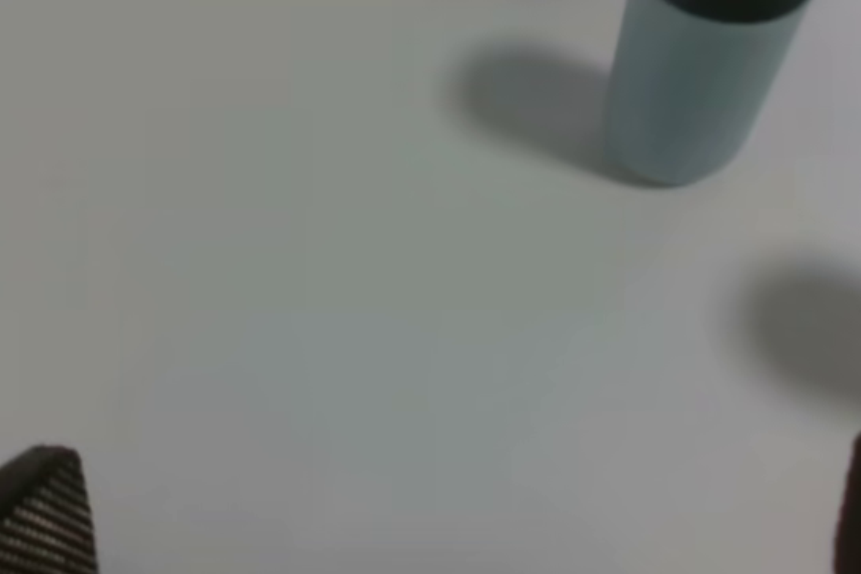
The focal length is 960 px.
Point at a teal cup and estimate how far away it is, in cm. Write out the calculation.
Pixel: (708, 46)
Edges: (624, 14), (773, 81)
Span in the image = √((773 - 624)² + (81 - 14)²) = 163 px
True span ≈ 6.7 cm
Depth = focal length · true span / span in the image = 960 · 6.7 / 163 = 39.5 cm
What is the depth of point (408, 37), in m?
0.491
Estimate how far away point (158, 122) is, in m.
0.460
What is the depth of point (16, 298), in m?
0.407
